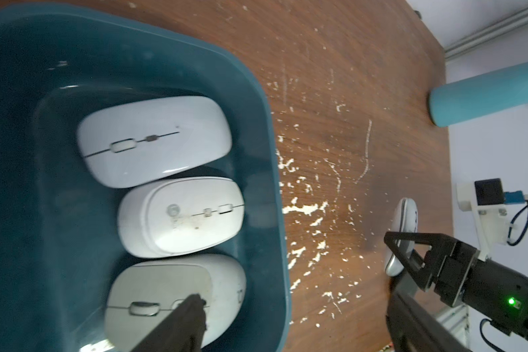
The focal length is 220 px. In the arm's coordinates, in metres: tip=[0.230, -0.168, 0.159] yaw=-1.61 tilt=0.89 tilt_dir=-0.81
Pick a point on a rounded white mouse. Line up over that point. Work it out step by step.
Rounded white mouse: pixel (177, 217)
Going straight down, the gripper lands at: (200, 259)
Error right in the picture ≈ -0.019 m
Error up in the picture ≈ 0.031 m
Picture right, in the arm's axes = (cos(yaw), sin(yaw)) = (cos(-1.61), sin(-1.61)) = (-0.039, -0.999)
Picture up, in the arm's axes = (-sin(yaw), cos(yaw)) = (0.999, -0.039)
Move = error right × picture right + error up × picture up = -0.019 × (-0.039, -0.999) + 0.031 × (0.999, -0.039) = (0.032, 0.018) m
Target = tip + move = (0.230, -0.168) + (0.032, 0.018) = (0.262, -0.150) m
Distance to move = √(0.032² + 0.018²) = 0.037 m
Lined up before moving (within 0.02 m)? 0.037 ≥ 0.02, so no
